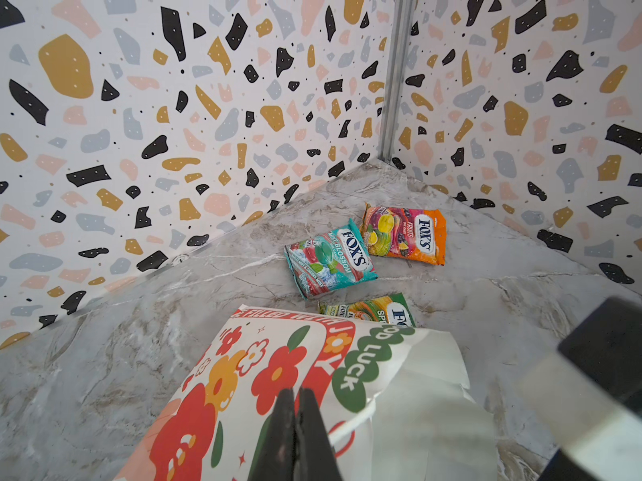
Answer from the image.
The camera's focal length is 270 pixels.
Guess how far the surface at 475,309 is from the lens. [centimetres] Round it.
Around 45 centimetres.
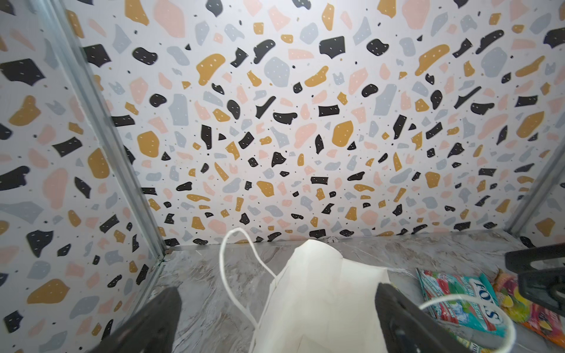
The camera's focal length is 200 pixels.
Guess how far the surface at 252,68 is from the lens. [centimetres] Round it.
Around 44 centimetres.
